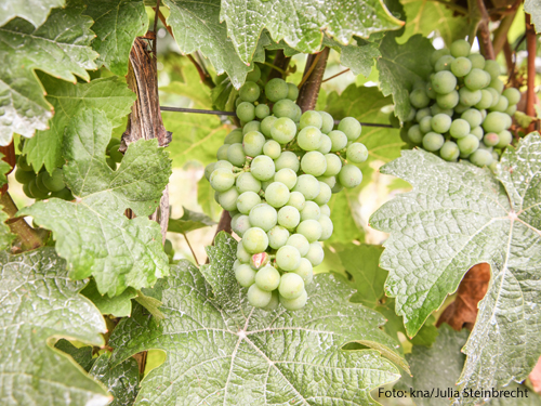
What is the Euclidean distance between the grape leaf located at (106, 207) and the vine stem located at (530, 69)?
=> about 32.5 centimetres
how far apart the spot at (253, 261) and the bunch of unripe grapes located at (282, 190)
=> about 4.1 centimetres
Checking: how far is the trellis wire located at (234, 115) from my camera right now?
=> about 34.6 centimetres
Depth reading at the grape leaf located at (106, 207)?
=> about 28.0 centimetres
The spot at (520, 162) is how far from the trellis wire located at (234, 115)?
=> about 19.3 centimetres
